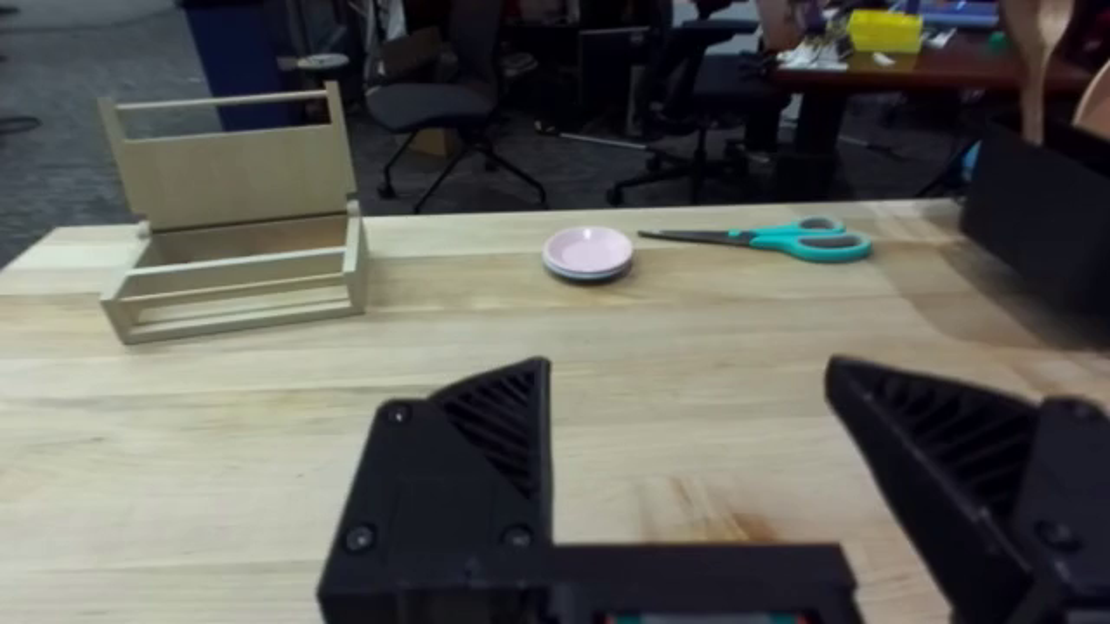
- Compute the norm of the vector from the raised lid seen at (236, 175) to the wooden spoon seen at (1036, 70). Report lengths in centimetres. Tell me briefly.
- They're about 63.3 cm apart.
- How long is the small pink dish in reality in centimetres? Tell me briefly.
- Roughly 7.9 cm.
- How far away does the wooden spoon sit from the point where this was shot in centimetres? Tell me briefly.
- Estimated at 45.2 cm.
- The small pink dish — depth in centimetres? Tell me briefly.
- It's about 57.0 cm away.
